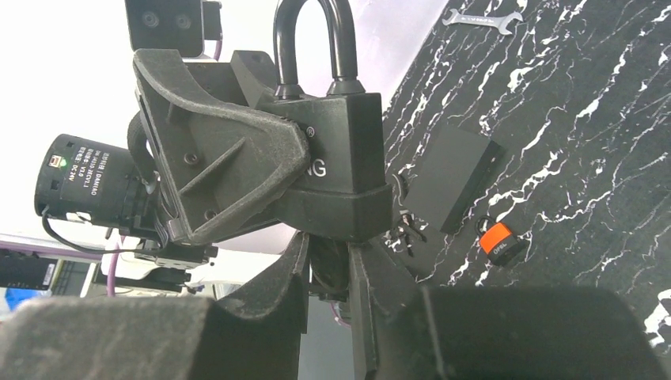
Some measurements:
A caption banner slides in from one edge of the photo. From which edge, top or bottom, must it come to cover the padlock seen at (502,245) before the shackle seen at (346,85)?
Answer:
Bottom
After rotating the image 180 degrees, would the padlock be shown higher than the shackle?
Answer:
Yes
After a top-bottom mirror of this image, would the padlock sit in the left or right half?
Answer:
Right
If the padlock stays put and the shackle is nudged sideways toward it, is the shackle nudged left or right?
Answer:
Right
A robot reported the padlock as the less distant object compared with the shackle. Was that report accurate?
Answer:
No
